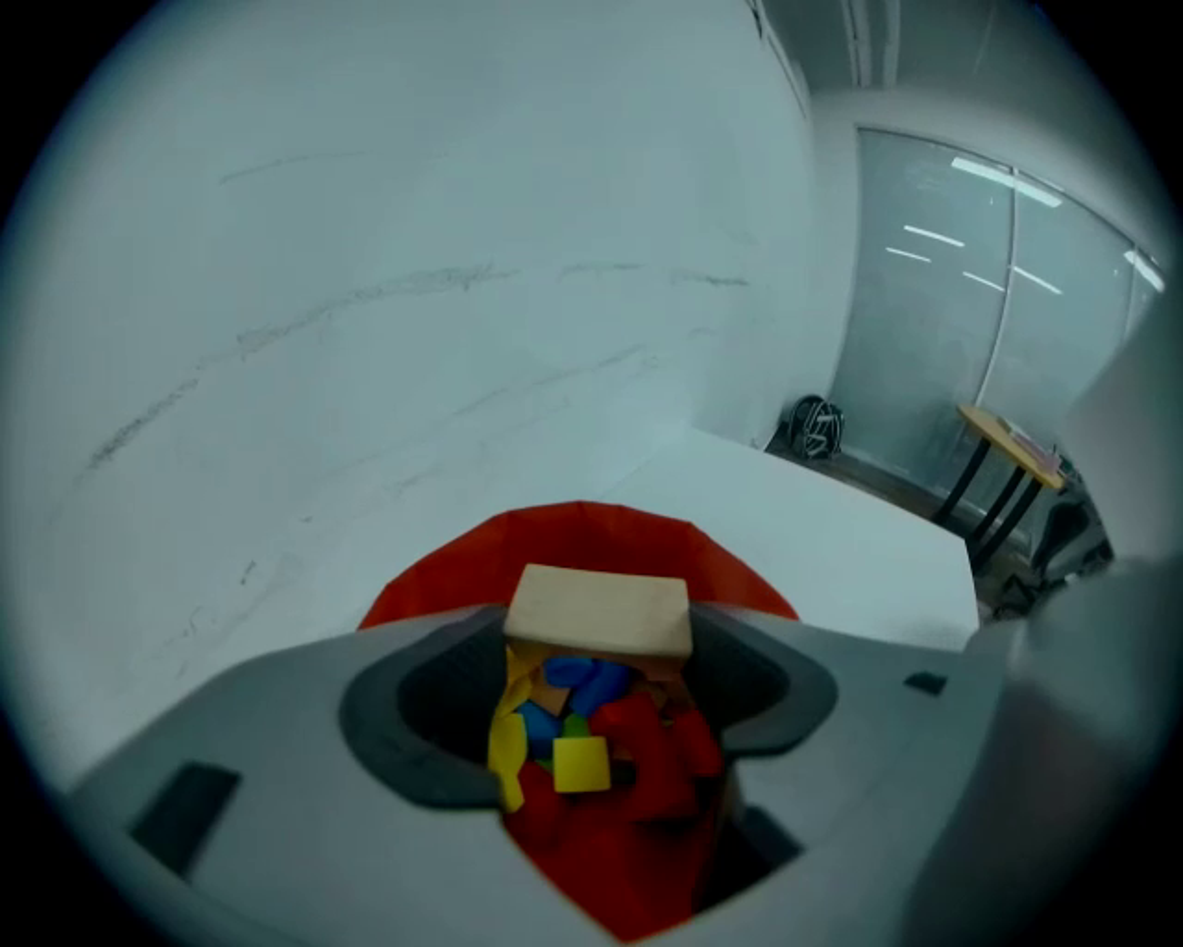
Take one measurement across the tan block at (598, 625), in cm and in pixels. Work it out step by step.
Actual size ≈ 2.8 cm
Endpoints: (596, 656), (604, 571)
Size in pixels = √((604 - 596)² + (656 - 571)²) = 85 px
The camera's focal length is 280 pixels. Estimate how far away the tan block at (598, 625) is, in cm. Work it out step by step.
Depth = focal length · actual size / size in pixels = 280 · 2.8 / 85 = 9.2 cm
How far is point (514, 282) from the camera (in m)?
0.179
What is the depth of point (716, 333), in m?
0.457
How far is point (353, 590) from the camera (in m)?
0.170
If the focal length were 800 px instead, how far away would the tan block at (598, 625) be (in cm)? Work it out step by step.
Depth = focal length · actual size / size in pixels = 800 · 2.8 / 85 = 26.4 cm
